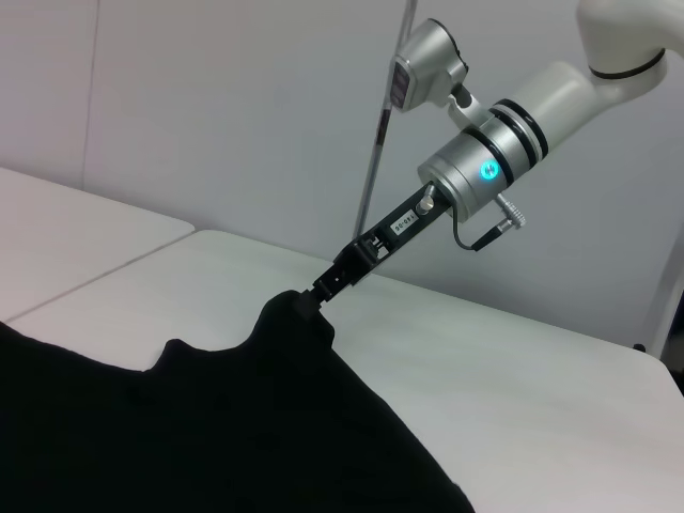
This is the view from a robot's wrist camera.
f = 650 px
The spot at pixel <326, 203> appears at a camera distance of 81 centimeters.
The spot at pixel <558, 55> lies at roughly 72 centimeters from the camera.
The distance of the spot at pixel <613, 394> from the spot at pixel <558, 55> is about 36 centimeters.
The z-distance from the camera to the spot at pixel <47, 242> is 68 centimeters.
